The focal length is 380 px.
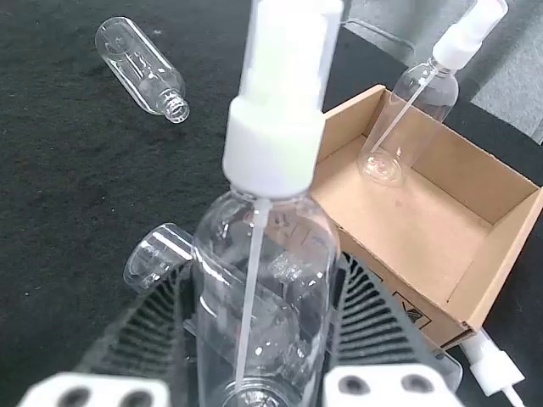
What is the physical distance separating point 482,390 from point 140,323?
0.703 ft

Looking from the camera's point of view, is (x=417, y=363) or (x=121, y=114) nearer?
(x=417, y=363)

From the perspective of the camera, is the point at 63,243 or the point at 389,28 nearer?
the point at 63,243

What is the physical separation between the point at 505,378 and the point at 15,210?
0.297m

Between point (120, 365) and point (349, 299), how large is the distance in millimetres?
59

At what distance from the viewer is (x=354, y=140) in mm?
342

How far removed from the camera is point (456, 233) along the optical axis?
0.295 meters

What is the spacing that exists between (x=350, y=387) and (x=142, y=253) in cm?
14.8

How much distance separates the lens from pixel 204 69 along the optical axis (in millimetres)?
350

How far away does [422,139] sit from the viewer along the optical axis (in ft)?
0.966

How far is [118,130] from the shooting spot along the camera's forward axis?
28.5 cm

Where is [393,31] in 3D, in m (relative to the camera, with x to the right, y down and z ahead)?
(0.196, -0.258, 0.596)

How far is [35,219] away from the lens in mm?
230

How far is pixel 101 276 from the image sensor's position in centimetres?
21.8

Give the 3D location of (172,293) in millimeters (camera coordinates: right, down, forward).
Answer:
(-27, 27, 110)

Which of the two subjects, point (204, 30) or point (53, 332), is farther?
point (204, 30)

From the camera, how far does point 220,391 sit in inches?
4.66

